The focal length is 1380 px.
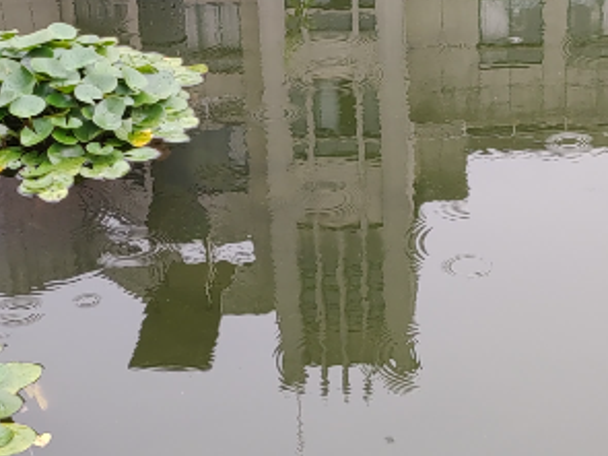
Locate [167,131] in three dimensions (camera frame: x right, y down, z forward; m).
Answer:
(-0.84, -0.59, 8.46)

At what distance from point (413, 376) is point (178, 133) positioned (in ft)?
9.31

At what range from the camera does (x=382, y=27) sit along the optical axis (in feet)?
34.3

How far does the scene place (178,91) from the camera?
8.92 meters

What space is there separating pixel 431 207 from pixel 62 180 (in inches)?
82.6

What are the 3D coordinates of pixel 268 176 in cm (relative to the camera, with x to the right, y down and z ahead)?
(-22, -30, 825)

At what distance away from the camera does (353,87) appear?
9242mm

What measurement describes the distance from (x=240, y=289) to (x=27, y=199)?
1.50 m

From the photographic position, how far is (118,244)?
742 centimetres

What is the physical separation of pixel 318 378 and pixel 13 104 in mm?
2863

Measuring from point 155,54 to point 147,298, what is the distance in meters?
3.18

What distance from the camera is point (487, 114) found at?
29.6 feet

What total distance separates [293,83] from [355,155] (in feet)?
4.16

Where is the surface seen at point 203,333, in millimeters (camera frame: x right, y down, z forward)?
(-493, 511, 6651)

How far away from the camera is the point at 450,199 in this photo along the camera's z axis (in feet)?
25.9

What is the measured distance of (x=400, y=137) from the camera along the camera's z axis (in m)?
8.74

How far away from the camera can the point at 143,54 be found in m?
9.46

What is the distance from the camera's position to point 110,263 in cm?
724
